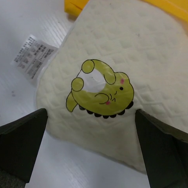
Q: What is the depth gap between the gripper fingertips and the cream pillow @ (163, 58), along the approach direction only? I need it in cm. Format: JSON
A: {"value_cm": 3.8}
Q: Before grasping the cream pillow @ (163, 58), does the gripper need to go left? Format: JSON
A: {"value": false}
